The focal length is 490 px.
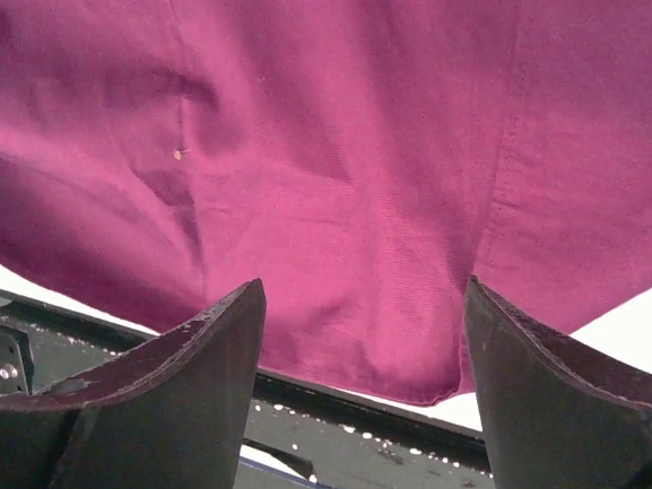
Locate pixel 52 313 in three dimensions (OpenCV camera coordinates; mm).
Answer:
(-234, 59, 439)

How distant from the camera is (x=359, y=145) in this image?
26.0 centimetres

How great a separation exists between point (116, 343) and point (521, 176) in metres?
0.334

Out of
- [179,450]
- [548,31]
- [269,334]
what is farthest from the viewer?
[269,334]

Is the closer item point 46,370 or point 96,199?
point 96,199

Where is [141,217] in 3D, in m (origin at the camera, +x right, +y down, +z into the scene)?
(-0.118, -0.018, 0.326)

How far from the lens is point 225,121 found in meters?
0.285

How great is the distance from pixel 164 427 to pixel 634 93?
22.2cm

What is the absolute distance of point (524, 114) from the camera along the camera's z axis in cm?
22.1

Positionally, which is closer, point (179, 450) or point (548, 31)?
point (179, 450)

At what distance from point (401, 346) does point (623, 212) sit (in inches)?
5.48

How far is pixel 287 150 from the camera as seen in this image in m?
0.276

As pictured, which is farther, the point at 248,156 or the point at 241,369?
the point at 248,156

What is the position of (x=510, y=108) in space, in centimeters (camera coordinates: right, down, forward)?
(8.7, -6.4, 22.3)

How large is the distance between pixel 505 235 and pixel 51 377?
410 millimetres

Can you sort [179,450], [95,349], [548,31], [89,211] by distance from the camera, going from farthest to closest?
[95,349], [89,211], [548,31], [179,450]

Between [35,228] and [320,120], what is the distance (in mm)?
236

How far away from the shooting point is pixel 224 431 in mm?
110

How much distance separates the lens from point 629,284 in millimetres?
217

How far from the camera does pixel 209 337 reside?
0.100m

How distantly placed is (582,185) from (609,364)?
163mm

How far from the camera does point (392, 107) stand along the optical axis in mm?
246

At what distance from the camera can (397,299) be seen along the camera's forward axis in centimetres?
27.8
